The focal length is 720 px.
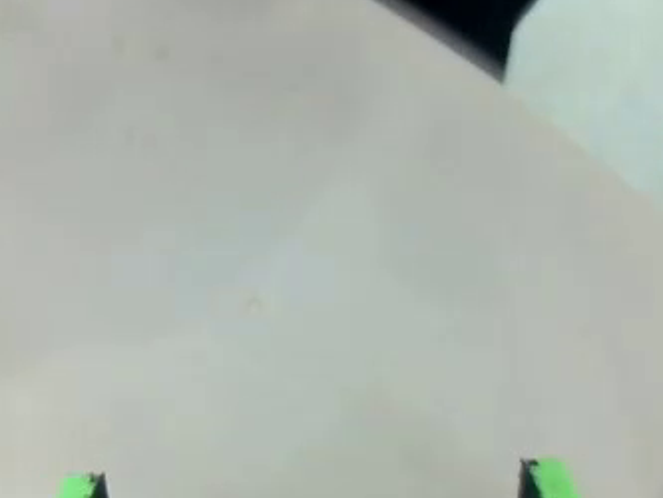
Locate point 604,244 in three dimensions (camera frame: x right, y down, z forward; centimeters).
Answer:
(16.4, -0.5, 41.7)

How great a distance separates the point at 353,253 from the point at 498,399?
11.6 centimetres

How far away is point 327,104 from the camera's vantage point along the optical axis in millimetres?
431

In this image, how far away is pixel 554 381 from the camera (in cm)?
39.8

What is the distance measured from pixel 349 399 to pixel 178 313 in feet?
0.352

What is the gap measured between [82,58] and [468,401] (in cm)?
31.6

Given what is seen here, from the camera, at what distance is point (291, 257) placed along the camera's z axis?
410 mm

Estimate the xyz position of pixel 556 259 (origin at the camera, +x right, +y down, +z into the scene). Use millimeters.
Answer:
(132, 5, 414)

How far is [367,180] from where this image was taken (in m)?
0.421

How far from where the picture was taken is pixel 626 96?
1428 mm

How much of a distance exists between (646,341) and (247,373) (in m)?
0.235

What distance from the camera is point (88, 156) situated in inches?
16.57

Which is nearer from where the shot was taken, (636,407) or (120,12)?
(636,407)

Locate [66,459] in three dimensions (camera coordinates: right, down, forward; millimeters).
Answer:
(-150, 119, 381)

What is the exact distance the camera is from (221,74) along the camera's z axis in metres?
0.435

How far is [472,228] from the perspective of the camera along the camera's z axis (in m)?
0.417

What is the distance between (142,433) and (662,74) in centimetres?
142.9

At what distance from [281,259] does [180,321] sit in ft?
0.220

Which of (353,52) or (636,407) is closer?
(636,407)

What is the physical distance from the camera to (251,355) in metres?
0.397
